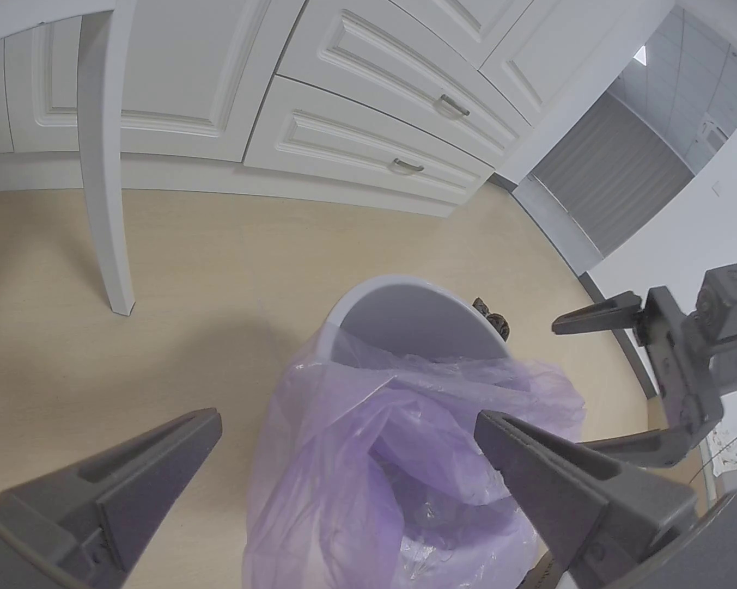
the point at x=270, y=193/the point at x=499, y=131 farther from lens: The point at x=499, y=131.
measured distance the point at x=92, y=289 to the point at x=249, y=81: 38.1 centimeters.
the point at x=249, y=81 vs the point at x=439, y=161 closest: The point at x=249, y=81.
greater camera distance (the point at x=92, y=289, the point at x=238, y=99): The point at x=238, y=99.
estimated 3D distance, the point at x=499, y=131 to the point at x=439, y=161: 20.8 centimeters.
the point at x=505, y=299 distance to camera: 93.6 centimeters.
